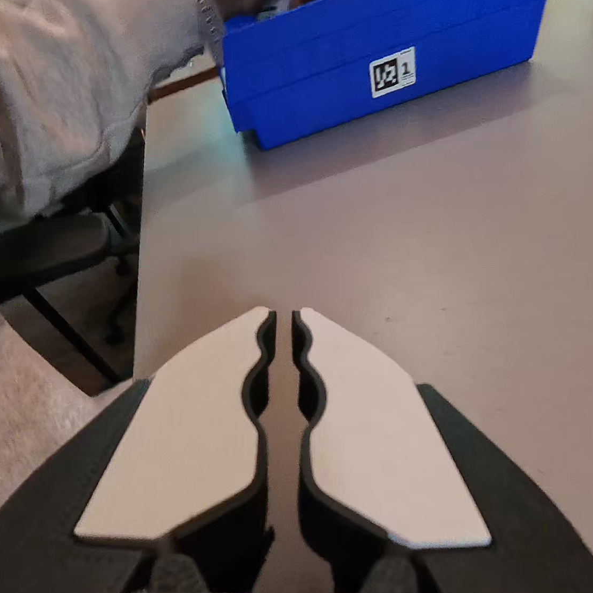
Operator: Can you see whether point 261,389 or the grey sleeve at 24,75 is farther from the camera?
Robot: The grey sleeve at 24,75
Operator: what is distance of the grey table at 494,268 to the camera
No need to be exact.
Robot: ~247 mm
Operator: Please determine how far apart the blue bin at 439,19 and point 510,98 are. No need to be exact.
Robot: ~88 mm
